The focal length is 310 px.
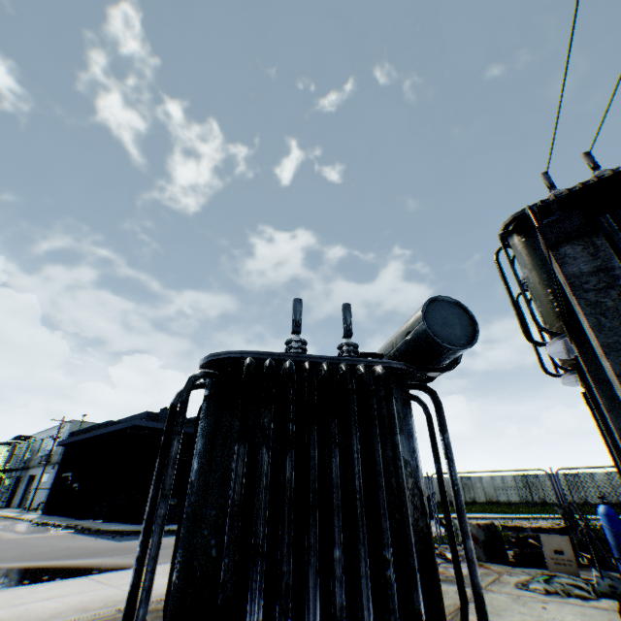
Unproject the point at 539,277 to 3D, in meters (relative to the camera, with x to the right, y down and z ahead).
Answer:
(4.37, -0.64, 5.93)

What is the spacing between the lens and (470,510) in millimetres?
29094

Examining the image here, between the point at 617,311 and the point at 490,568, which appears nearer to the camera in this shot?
the point at 617,311

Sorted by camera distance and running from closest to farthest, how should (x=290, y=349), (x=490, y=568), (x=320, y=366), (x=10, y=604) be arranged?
(x=320, y=366), (x=290, y=349), (x=10, y=604), (x=490, y=568)

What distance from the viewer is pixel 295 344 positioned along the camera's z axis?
4.04 meters

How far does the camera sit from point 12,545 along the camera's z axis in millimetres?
12422

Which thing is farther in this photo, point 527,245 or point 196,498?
point 527,245

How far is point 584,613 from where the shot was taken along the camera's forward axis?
4.60m

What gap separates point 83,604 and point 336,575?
5518 millimetres

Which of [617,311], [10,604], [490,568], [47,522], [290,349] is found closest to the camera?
[617,311]

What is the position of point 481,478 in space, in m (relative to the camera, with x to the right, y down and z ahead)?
(21.44, 21.08, 38.88)

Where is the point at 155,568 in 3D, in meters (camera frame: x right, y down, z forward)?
(-1.25, 2.08, 2.51)

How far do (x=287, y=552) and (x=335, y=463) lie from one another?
2.38ft

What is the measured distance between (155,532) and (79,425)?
5004 cm

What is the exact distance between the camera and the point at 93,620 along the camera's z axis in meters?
4.44

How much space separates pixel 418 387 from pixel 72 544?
16.4 meters

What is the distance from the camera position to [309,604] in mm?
2225

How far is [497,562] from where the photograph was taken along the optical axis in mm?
8023

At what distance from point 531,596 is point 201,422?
21.5ft

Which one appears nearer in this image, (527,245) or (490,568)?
(527,245)

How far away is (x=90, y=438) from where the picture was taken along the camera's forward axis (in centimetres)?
2548

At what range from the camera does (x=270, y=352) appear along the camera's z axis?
3559mm

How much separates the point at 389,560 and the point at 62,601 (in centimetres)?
632
